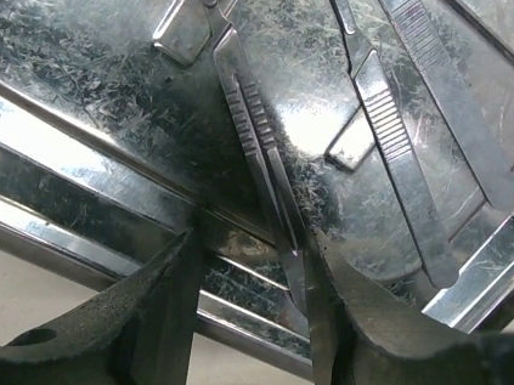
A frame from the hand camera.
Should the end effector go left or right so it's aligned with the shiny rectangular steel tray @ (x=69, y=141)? Left.
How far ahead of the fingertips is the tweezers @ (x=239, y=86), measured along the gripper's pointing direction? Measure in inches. Roughly 1.0 inches.
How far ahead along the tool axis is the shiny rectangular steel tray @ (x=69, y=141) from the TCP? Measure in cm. Roughly 1.1 centimeters.
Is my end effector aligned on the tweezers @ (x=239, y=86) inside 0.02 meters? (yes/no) No.
